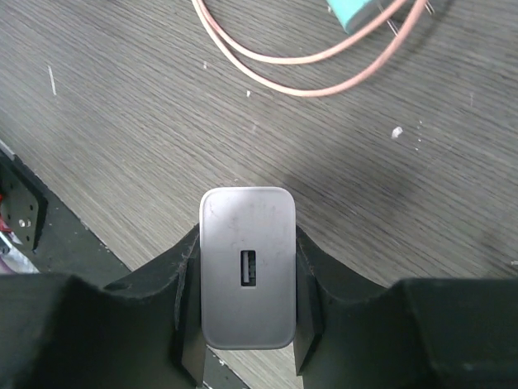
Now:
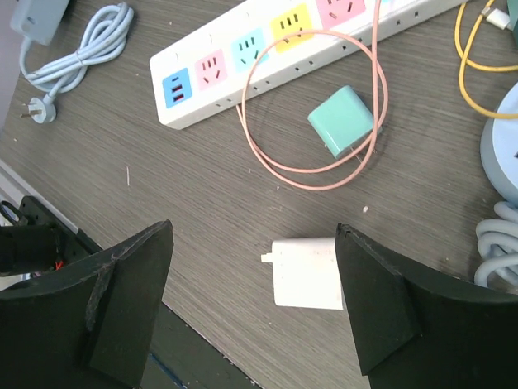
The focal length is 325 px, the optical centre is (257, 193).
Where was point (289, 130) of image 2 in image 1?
out of view
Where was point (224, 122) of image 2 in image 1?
out of view
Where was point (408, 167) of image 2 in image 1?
[499, 44]
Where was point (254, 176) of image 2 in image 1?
[211, 75]
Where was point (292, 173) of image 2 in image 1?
[270, 66]
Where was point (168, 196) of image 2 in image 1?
[101, 110]
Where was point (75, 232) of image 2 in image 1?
[12, 158]
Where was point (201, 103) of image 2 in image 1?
out of view
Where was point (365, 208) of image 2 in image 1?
[397, 131]
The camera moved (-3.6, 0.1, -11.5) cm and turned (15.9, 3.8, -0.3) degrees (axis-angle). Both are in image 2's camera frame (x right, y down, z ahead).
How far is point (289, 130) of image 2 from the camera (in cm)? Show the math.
Match in image 1: out of view, so can't triangulate
Depth ≈ 29.8 cm
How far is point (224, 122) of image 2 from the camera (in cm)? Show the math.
Match in image 1: out of view, so can't triangulate
Depth ≈ 33.2 cm
